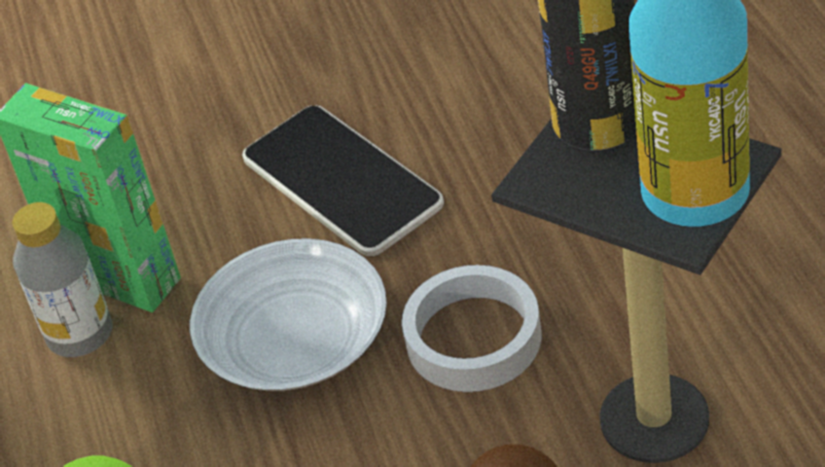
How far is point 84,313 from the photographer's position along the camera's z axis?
4.475 feet

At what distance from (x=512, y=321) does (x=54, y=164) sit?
1.092 ft

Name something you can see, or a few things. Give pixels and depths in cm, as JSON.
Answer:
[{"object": "phone", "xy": [343, 180], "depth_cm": 146.4}, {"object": "bowl", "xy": [288, 314], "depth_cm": 138.3}]

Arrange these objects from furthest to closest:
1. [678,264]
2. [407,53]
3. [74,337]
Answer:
[407,53] > [74,337] > [678,264]

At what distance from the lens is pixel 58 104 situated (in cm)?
132.6

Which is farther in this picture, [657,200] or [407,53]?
[407,53]

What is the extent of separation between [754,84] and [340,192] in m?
0.327

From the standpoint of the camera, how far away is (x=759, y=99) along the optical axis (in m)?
1.474

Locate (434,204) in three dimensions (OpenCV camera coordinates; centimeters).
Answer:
(1.6, -2.1, 143.3)

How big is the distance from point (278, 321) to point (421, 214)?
0.136 meters

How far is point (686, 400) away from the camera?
4.192 ft

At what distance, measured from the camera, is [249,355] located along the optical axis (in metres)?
1.362

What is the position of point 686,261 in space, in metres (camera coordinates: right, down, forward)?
(0.149, 0.015, 1.060)

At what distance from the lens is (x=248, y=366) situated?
4.439 ft

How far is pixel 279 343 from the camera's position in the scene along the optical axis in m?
1.365

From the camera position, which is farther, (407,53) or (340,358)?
(407,53)

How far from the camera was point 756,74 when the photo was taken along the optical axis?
1.494 metres

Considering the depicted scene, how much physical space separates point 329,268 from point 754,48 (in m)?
0.387
